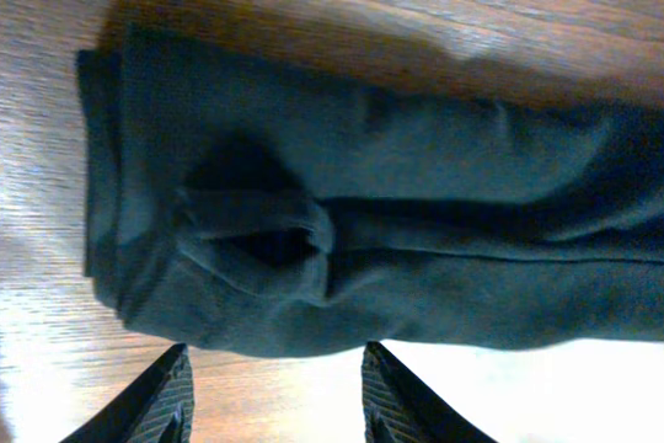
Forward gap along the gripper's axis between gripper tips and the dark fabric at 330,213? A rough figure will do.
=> ~4 cm
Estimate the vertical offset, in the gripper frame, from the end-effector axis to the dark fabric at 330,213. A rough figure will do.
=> up 2 cm
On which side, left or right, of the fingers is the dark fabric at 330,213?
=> right
